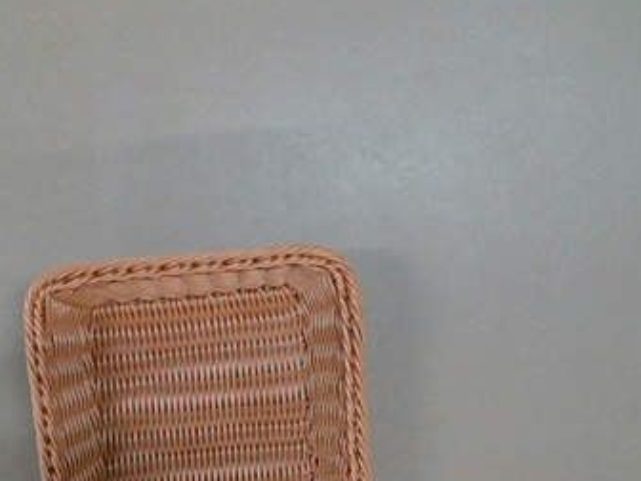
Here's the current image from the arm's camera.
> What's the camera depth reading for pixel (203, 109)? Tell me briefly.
23.1 inches.
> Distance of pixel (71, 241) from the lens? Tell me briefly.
I'd say 22.7 inches.
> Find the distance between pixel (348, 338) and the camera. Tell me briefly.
About 21.2 inches from the camera.
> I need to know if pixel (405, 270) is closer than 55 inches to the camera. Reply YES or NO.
YES
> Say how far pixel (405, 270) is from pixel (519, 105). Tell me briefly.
About 6.2 inches.
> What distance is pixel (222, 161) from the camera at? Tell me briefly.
Its depth is about 23.2 inches.
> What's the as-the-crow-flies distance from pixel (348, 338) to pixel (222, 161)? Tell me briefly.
The distance is about 6.8 inches.
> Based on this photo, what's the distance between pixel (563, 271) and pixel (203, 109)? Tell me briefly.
My estimate is 12.5 inches.
